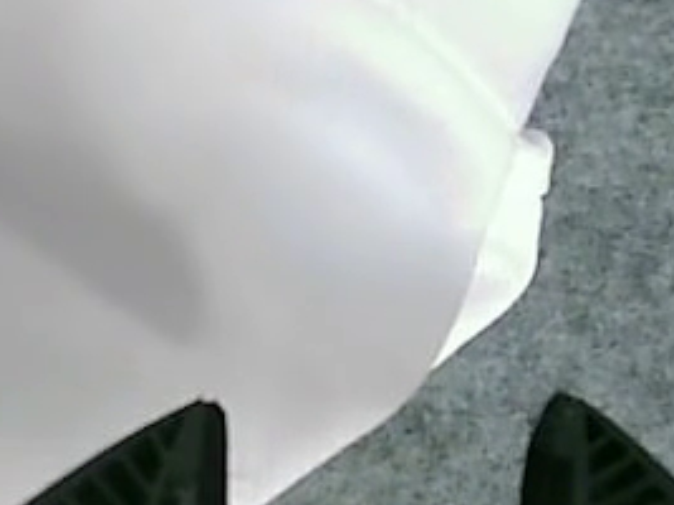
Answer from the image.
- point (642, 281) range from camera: 17.8 cm
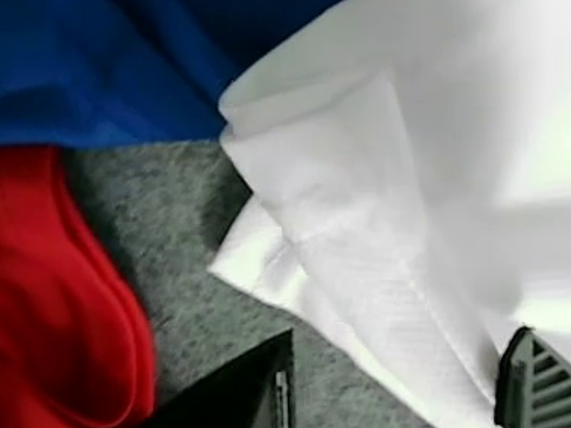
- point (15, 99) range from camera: 12.9 cm
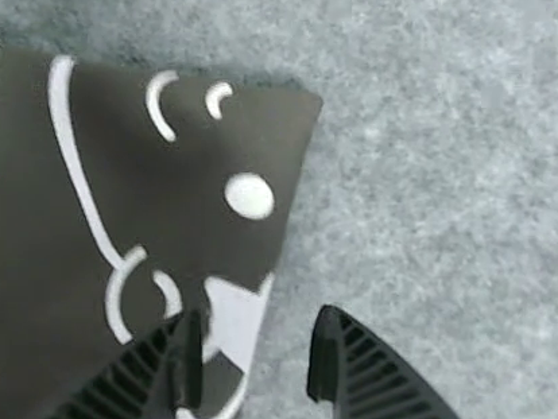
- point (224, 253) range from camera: 14.7 cm
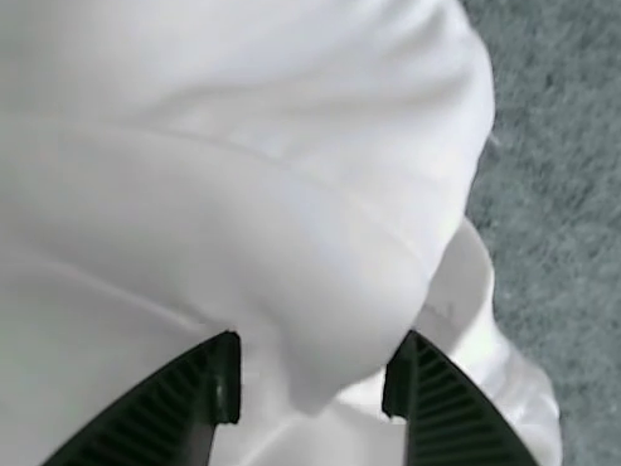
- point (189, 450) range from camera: 9.4 cm
